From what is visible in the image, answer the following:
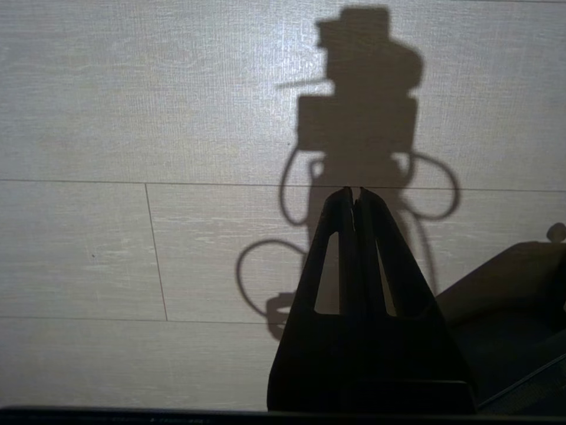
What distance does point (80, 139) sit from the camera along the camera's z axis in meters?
0.45

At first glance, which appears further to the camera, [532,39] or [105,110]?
[105,110]

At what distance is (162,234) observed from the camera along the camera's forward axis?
48.7cm

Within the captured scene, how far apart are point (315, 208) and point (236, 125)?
13.0cm

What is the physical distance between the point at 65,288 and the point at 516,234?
584 millimetres

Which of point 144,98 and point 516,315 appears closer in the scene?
point 144,98

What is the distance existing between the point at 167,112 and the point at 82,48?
0.335 feet

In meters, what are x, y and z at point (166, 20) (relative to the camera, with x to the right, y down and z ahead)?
(-0.115, -0.191, 0.396)

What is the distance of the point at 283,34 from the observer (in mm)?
390

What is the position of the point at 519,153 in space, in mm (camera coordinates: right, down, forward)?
(268, -67, 409)

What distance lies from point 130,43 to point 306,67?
0.18m

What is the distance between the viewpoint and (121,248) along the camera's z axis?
0.50 meters

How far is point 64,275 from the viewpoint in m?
0.52

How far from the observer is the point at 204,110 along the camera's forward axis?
42.6 centimetres

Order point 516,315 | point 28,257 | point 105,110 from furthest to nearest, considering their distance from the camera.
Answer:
point 28,257, point 516,315, point 105,110

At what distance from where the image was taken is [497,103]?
39.2 centimetres

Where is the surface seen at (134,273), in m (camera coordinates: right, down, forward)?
(-0.190, 0.079, 0.512)

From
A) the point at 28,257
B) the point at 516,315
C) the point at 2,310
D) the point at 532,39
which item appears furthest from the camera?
the point at 2,310

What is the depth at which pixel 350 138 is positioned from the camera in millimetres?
422

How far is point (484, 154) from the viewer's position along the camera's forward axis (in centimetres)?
41.4

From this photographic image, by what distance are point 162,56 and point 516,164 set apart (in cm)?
40.5

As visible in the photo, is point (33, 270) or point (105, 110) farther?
point (33, 270)

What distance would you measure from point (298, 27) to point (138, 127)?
0.20m
